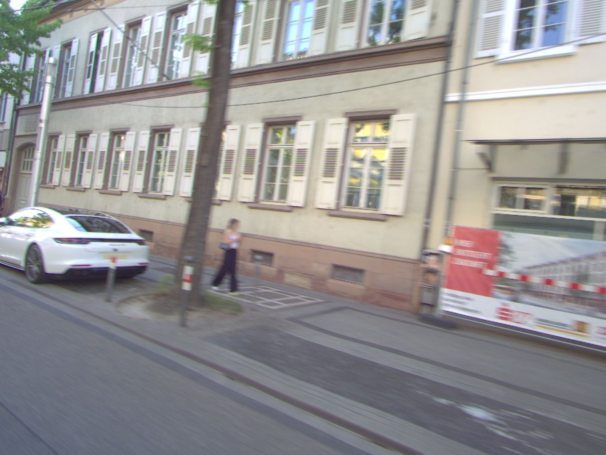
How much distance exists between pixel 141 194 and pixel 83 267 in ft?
27.0

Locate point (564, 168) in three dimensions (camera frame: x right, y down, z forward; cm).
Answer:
(487, -106, 670)

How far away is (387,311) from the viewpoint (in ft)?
27.3

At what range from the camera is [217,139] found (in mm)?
6594

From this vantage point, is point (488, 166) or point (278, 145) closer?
point (488, 166)

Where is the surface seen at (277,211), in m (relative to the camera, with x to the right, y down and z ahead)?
(-0.74, -0.44, 10.95)

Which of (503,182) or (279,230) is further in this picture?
(279,230)

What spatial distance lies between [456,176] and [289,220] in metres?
4.66

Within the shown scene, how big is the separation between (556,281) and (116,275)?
836 centimetres

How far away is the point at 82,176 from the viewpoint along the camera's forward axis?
1792 centimetres

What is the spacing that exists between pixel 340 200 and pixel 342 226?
27.9 inches

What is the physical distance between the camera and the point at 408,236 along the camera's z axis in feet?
28.5

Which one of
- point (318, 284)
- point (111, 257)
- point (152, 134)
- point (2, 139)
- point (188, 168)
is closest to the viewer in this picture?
point (111, 257)

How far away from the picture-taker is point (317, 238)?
399 inches

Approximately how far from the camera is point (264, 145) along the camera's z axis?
1162 centimetres

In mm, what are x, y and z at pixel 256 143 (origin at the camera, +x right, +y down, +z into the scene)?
(-1388, -2450, 11598)

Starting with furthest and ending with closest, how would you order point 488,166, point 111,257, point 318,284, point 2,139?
point 2,139, point 318,284, point 488,166, point 111,257

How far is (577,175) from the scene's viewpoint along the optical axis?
269 inches

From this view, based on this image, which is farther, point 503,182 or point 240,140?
point 240,140

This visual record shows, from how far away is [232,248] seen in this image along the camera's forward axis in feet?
27.1

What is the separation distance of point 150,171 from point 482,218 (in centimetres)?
1223

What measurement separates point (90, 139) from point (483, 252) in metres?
17.0

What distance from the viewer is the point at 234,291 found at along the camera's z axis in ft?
26.6
